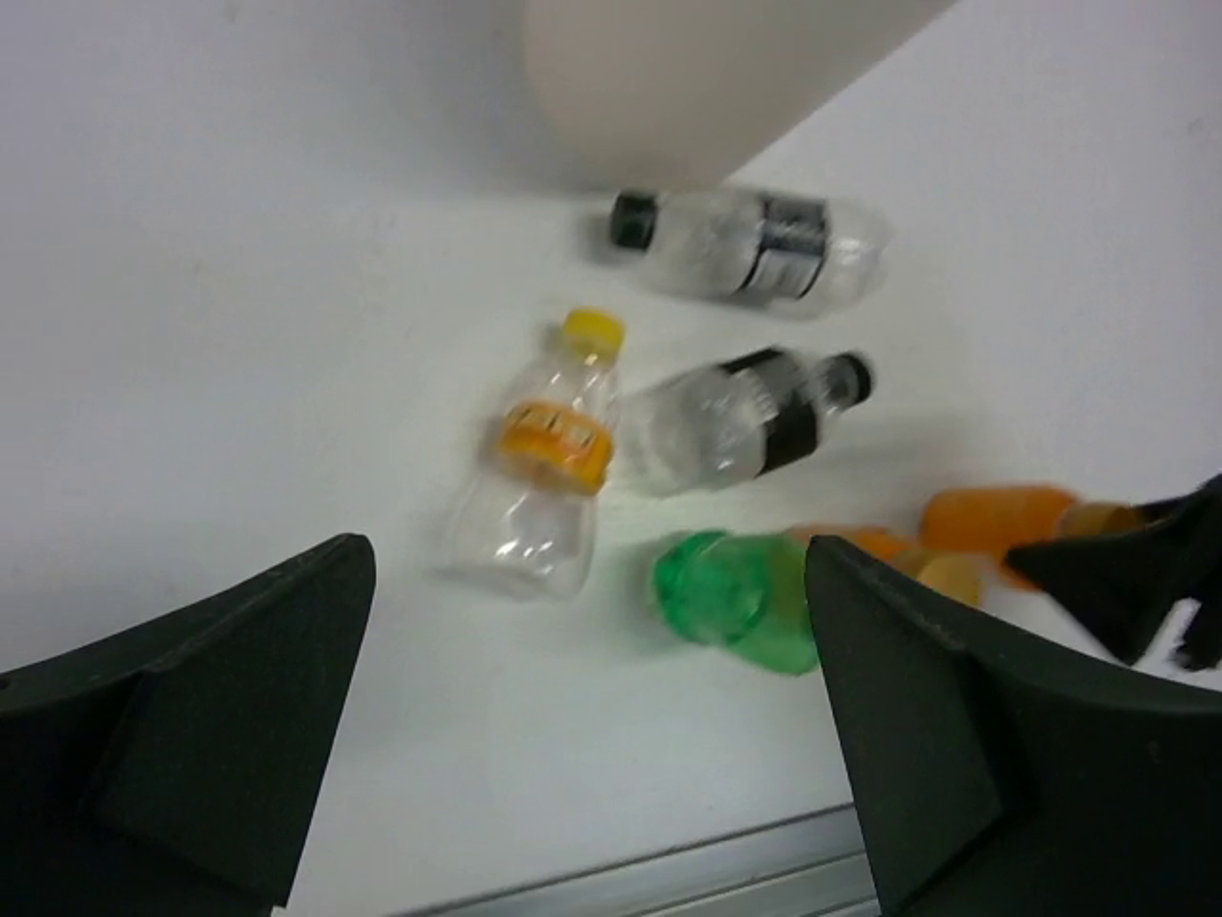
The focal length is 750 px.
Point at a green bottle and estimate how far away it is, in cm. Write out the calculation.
Location: (728, 591)
Edges: (735, 535), (735, 652)
Apparent size = 652 - 535 = 117 px
True size ≈ 5.3 cm
Depth = focal length × true size / apparent size = 750 × 5.3 / 117 = 34.0 cm
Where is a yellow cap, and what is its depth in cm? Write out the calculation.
Location: (592, 329)
Edges: (566, 321), (622, 340)
Apparent size = √((622 - 566)² + (340 - 321)²) = 59 px
True size ≈ 3.0 cm
Depth = focal length × true size / apparent size = 750 × 3.0 / 59 = 38.1 cm
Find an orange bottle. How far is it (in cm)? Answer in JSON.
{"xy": [974, 520], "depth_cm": 43.5}
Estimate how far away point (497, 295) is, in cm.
39.6
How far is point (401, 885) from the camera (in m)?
0.36
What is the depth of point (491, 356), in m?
0.39
